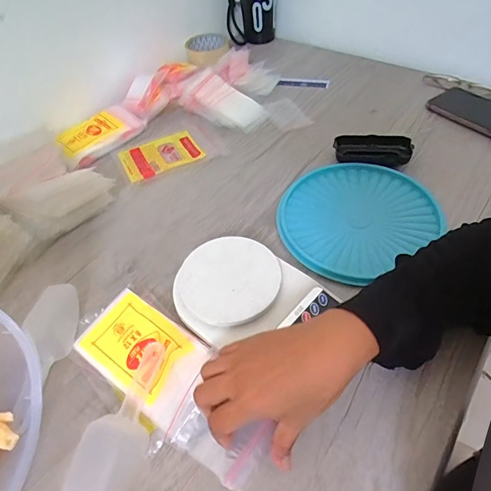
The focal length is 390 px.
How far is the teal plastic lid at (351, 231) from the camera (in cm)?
52.2
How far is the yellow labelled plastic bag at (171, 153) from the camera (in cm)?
64.8
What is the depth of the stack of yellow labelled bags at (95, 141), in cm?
67.4
